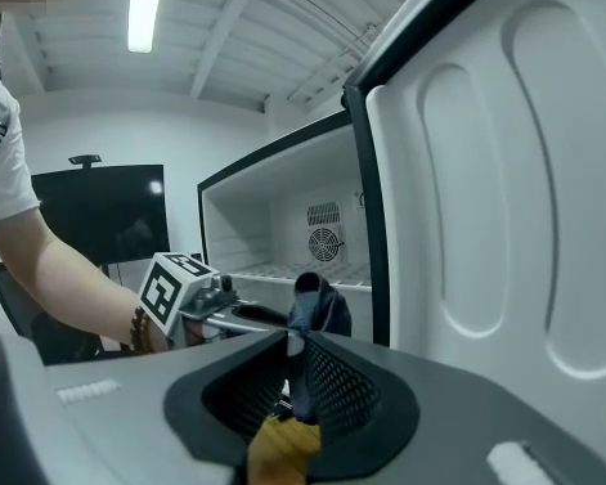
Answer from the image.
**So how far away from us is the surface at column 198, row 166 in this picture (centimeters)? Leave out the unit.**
177.8

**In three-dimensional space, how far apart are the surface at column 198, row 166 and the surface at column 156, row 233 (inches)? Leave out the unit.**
35.2

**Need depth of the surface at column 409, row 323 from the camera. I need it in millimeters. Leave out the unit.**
113

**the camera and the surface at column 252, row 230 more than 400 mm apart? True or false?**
true

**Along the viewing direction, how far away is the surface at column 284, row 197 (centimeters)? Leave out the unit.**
52.7

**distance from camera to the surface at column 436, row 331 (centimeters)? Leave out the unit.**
10.5

